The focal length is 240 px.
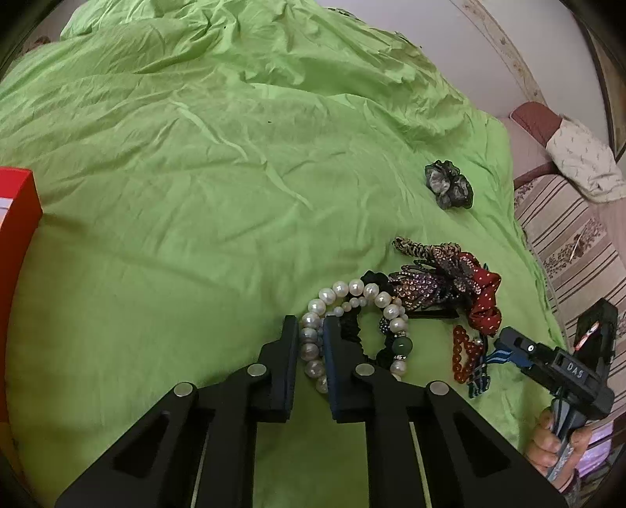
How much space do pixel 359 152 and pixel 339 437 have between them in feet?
0.911

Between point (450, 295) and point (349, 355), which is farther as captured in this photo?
point (450, 295)

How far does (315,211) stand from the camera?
162 mm

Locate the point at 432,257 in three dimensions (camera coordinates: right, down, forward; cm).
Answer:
(8.4, -0.3, 15.3)

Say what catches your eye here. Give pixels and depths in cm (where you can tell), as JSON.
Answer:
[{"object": "striped sofa", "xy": [578, 242]}, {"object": "orange bead bracelet", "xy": [464, 354]}, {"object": "dark sheer scrunchie", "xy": [449, 187], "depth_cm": 31.4}, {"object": "white pearl bracelet", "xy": [354, 291]}, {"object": "green bedsheet", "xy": [196, 176], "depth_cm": 13.1}, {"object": "jewelled hair clip", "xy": [423, 281], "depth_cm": 15.2}]

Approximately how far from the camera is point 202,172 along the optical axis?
0.135m

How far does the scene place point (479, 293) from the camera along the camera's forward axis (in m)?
0.145

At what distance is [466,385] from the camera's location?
0.496ft

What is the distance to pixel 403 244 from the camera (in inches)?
6.88

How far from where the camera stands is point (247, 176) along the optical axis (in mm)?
151

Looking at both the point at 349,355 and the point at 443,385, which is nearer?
the point at 443,385

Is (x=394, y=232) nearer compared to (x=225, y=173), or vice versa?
(x=225, y=173)

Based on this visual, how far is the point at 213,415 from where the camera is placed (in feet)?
0.197

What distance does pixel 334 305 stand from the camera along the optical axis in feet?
0.425

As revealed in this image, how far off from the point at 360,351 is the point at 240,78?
0.338 metres

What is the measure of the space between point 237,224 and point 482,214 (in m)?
0.450

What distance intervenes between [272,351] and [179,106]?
219mm

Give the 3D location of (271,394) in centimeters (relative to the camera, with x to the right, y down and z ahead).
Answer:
(-1.3, 4.3, 6.8)
